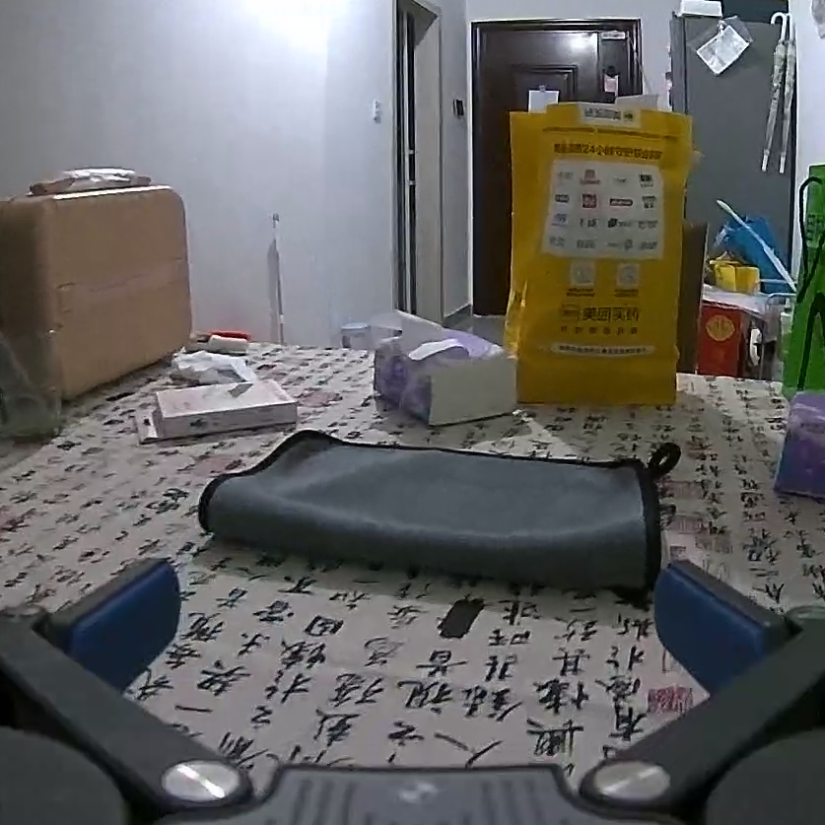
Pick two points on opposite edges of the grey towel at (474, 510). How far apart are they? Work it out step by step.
Real size: about 29.5 cm
Endpoints: (200, 500), (659, 518)
Apparent size = sqrt((659 - 200)^2 + (518 - 500)^2) = 459 px
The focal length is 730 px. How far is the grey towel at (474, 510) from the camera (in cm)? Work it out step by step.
Distance from the camera = focal length * real size / apparent size = 730 * 29.5 / 459 = 46.9 cm
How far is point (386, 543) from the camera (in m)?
0.438
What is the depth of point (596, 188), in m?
0.671
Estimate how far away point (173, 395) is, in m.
0.716
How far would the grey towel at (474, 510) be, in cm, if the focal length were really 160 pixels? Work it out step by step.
Distance from the camera = focal length * real size / apparent size = 160 * 29.5 / 459 = 10.3 cm
